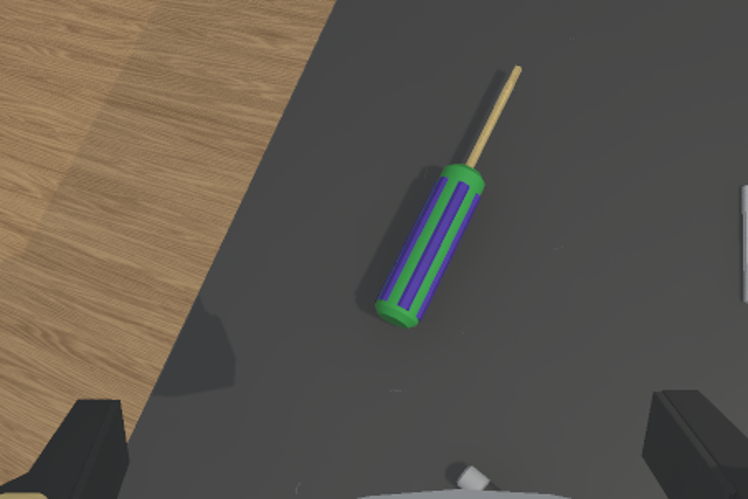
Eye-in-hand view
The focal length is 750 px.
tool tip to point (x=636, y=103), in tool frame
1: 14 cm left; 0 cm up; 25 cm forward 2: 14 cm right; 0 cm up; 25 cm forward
2: 14 cm right; 0 cm up; 25 cm forward
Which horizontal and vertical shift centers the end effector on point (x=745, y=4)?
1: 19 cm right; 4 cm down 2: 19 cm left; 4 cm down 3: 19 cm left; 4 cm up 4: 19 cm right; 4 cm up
4: 19 cm right; 4 cm up
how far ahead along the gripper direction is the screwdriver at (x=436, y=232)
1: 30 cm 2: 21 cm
2: 21 cm
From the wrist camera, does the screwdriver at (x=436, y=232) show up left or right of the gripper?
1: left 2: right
2: right
